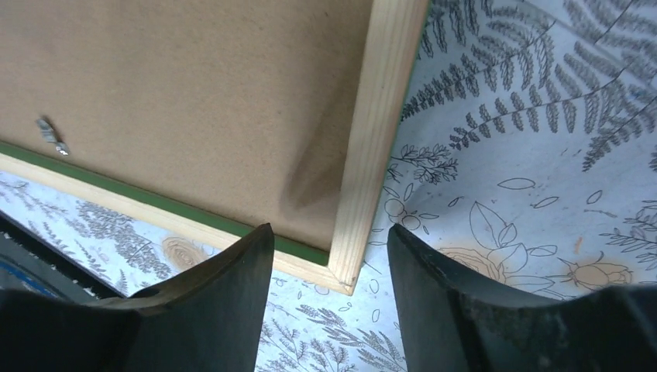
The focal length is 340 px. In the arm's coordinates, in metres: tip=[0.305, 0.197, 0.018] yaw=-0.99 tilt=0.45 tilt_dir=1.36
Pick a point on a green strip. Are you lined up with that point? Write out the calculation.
Green strip: at (290, 247)
Spot straight below the gripper: (332, 226)
Offset right in the picture: about -0.021 m
Offset up in the picture: about -0.015 m
Picture right, in the arm's axes = (cos(yaw), sin(yaw)) = (cos(-0.99), sin(-0.99)) = (0.549, -0.836)
Picture up, in the arm's axes = (-sin(yaw), cos(yaw)) = (0.836, 0.549)
Move = offset right * picture right + offset up * picture up = -0.021 * (0.549, -0.836) + (-0.015) * (0.836, 0.549) = (-0.024, 0.009) m
Goal = tip + move = (0.305, 0.197) + (-0.024, 0.009) = (0.281, 0.206) m
Distance to move = sqrt((-0.024)^2 + 0.009^2) = 0.026 m
Lined up (within 0.02 m)? 0.026 >= 0.02, so no
